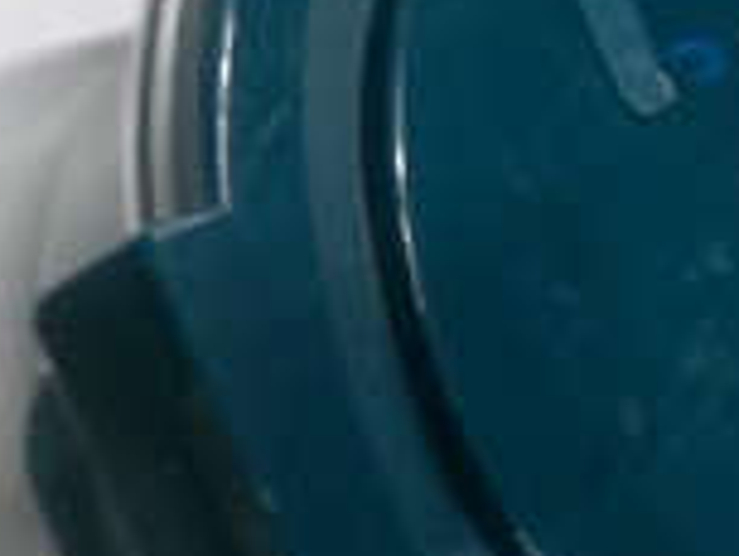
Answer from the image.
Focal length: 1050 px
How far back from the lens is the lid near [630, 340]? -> 0.115 m.
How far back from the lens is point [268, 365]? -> 0.081 m.
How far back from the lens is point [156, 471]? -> 0.081 m.
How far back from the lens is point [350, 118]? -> 0.099 m.
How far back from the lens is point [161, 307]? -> 0.077 m.
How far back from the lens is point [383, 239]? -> 0.096 m.
